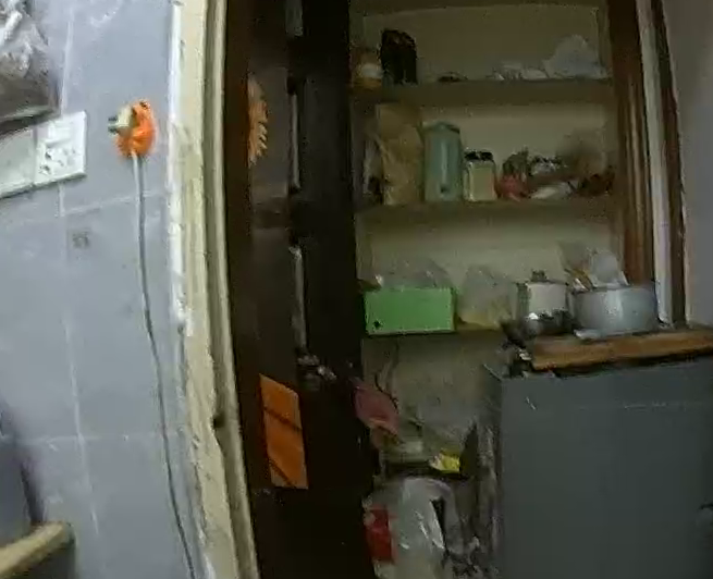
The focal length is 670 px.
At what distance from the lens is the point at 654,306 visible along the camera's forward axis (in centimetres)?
133.6

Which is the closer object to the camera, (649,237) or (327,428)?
(327,428)

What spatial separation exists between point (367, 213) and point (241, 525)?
55.59 inches

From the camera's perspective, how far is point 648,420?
1039 millimetres

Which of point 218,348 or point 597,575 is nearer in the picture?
point 218,348

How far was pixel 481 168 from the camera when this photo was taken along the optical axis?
2.039m

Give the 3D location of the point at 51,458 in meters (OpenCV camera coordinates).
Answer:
(-0.429, 0.206, 0.846)

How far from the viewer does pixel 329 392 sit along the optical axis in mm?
1588

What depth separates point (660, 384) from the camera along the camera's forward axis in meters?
1.041

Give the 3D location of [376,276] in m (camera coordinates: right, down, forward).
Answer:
(0.061, -0.040, 2.137)

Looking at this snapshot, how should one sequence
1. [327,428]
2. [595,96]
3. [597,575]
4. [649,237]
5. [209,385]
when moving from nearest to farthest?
1. [209,385]
2. [597,575]
3. [327,428]
4. [649,237]
5. [595,96]

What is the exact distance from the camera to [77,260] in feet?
2.730

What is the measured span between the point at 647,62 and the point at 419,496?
4.671 ft

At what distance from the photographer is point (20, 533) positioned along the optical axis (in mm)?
788

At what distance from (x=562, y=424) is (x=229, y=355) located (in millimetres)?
560

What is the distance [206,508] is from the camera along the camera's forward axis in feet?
2.658

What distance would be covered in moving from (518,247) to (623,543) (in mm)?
1175

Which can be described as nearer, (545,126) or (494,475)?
(494,475)

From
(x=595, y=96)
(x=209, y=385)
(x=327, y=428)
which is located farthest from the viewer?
(x=595, y=96)

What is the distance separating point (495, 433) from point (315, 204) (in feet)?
2.548

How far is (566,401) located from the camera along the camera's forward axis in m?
1.058

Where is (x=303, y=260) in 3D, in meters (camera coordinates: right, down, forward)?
(-0.131, -0.074, 1.663)

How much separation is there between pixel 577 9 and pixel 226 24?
155.2cm
